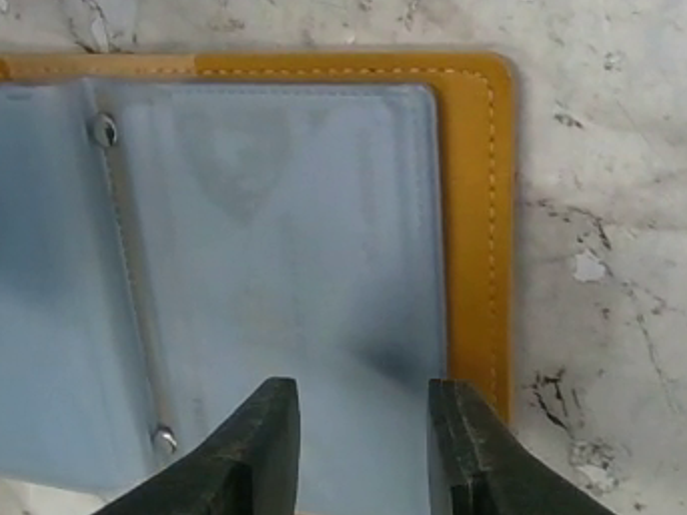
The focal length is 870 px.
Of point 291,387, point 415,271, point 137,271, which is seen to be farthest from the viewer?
point 137,271

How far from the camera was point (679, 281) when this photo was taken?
0.494ft

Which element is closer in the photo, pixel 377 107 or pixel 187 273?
pixel 377 107

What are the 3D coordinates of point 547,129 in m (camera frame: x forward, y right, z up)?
(0.149, 0.035, 0.022)

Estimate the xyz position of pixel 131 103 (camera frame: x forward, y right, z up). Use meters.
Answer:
(0.168, -0.040, 0.029)

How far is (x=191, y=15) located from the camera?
0.164 metres

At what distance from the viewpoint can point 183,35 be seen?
0.545 feet

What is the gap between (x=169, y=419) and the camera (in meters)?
0.195

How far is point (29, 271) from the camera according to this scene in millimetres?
186

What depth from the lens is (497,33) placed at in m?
0.146

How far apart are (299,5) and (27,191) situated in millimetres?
68

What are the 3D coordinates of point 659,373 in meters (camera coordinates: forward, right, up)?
(0.158, 0.059, -0.022)

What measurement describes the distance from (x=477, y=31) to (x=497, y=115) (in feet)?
0.048

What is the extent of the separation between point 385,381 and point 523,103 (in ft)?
0.198

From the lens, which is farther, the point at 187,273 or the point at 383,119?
the point at 187,273

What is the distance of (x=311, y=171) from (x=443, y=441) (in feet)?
0.213

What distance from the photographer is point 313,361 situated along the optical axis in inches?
6.86

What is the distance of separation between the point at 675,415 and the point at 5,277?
0.459 ft

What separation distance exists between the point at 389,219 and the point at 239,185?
0.029 m

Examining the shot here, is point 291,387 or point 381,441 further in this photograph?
point 381,441

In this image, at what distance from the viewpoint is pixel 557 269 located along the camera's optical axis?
0.158 meters

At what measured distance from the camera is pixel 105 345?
18.8 centimetres

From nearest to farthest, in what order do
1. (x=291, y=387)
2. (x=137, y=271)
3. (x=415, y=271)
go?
(x=291, y=387), (x=415, y=271), (x=137, y=271)
